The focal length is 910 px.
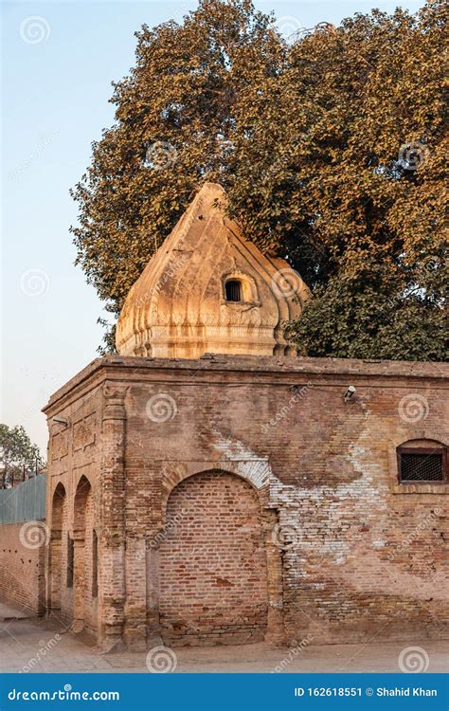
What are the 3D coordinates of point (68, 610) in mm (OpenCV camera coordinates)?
(-3185, 5199, 18516)

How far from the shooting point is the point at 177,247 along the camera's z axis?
66.4 ft

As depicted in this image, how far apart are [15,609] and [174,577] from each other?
396 inches

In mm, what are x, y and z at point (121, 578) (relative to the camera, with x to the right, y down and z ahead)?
(-1668, 3621, 14703)

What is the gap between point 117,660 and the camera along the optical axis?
13828mm

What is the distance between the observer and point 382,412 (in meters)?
16.6

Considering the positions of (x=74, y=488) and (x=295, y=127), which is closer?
(x=74, y=488)

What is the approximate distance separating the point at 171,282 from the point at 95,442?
4.54m

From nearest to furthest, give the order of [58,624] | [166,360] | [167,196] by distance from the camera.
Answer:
1. [166,360]
2. [58,624]
3. [167,196]

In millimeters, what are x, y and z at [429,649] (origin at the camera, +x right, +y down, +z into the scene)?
(3369, 4832, 14883)

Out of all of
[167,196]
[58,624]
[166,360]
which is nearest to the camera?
[166,360]

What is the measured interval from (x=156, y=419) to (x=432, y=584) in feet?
19.0

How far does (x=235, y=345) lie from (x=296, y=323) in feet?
4.71

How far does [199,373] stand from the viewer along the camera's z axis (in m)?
15.8

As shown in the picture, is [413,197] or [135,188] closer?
[413,197]

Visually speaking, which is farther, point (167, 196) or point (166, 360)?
point (167, 196)

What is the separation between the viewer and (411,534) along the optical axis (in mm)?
16312

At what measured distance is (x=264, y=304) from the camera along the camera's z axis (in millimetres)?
19594

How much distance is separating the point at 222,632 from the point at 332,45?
54.6 feet

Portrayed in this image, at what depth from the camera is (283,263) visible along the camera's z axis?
70.9 ft

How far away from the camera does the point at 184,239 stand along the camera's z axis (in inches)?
805

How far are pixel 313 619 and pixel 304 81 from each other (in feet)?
49.2

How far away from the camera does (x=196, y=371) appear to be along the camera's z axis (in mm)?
15727
